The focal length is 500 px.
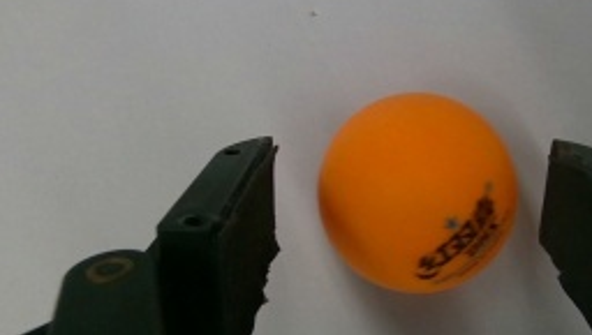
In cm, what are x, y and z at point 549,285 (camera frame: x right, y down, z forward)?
(5.8, 2.7, 11.0)

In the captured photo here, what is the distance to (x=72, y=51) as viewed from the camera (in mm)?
149

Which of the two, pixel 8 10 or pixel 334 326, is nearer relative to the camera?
pixel 334 326

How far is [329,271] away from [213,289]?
0.058 meters

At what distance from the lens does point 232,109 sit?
134 millimetres

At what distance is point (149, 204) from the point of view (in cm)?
13.9

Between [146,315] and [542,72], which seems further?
[542,72]

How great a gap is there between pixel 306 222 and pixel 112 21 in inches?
3.15

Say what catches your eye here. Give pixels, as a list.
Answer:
- ping-pong ball [417, 192]

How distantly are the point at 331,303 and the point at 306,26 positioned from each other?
0.070 meters

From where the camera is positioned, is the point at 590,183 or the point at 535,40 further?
the point at 535,40

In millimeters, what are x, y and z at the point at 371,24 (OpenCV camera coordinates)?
(20, -37, 126)

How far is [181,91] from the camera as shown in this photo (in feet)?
0.456

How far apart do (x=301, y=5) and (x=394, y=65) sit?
1.18 inches

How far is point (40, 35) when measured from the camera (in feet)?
0.502

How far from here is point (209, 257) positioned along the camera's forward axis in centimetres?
6.8

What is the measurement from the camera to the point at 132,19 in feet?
0.476

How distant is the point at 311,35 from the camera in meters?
0.130
